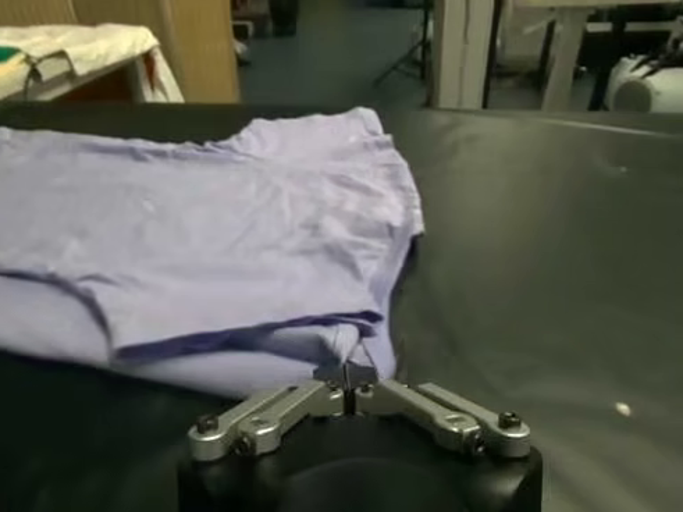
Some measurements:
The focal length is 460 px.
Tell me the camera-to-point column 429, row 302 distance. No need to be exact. 296 millimeters
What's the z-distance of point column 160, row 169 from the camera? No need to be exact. 459 millimeters
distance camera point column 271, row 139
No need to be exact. 506 millimeters
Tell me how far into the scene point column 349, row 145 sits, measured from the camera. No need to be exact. 491 millimeters
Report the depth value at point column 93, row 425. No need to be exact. 233 millimeters
